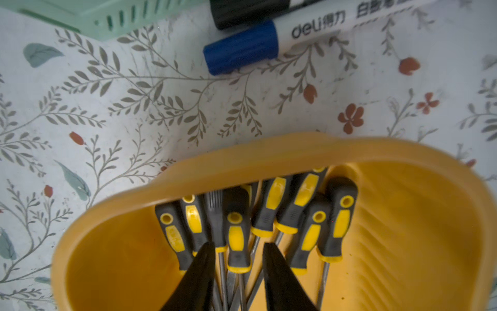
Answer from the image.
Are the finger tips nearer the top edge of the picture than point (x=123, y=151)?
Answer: no
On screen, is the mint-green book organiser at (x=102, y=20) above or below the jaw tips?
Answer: above
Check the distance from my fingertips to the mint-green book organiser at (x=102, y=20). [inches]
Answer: 5.1 inches
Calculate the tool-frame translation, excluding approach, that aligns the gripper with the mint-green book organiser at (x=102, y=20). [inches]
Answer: 2.6 inches to the left; 4.1 inches up
